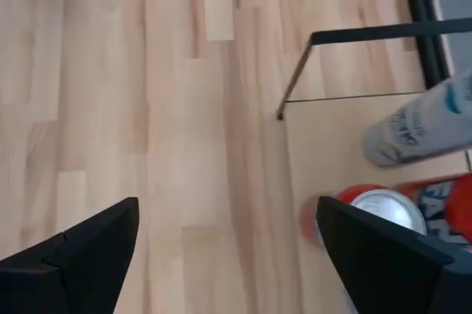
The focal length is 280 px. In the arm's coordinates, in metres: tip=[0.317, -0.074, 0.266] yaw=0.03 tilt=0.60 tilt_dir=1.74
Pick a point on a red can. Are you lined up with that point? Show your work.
Red can: at (448, 197)
Going straight down, the gripper lands at: (233, 220)
Offset right in the image ≈ 0.166 m
Offset up in the image ≈ 0.014 m
Image right, in the arm's axes = (cos(yaw), sin(yaw)) = (cos(0.03), sin(0.03)) = (1.000, 0.030)
Image up, in the arm's axes = (-sin(yaw), cos(yaw)) = (-0.030, 1.000)
Move = offset right × image right + offset up × image up = 0.166 × (1.000, 0.030) + 0.014 × (-0.030, 1.000) = (0.166, 0.019) m
Goal = tip + move = (0.317, -0.074) + (0.166, 0.019) = (0.483, -0.055) m
Distance to move = √(0.166² + 0.019²) = 0.167 m
Lined up (within 0.02 m)? 0.167 ≥ 0.02, so no
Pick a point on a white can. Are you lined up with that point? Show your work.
White can: at (437, 126)
Going straight down, the gripper lands at: (233, 220)
Offset right in the image ≈ 0.155 m
Offset up in the image ≈ 0.066 m
Image right, in the arm's axes = (cos(yaw), sin(yaw)) = (cos(0.03), sin(0.03)) = (1.000, 0.030)
Image up, in the arm's axes = (-sin(yaw), cos(yaw)) = (-0.030, 1.000)
Move = offset right × image right + offset up × image up = 0.155 × (1.000, 0.030) + 0.066 × (-0.030, 1.000) = (0.153, 0.071) m
Goal = tip + move = (0.317, -0.074) + (0.153, 0.071) = (0.470, -0.003) m
Distance to move = √(0.153² + 0.071²) = 0.169 m
Lined up (within 0.02 m)? 0.169 ≥ 0.02, so no
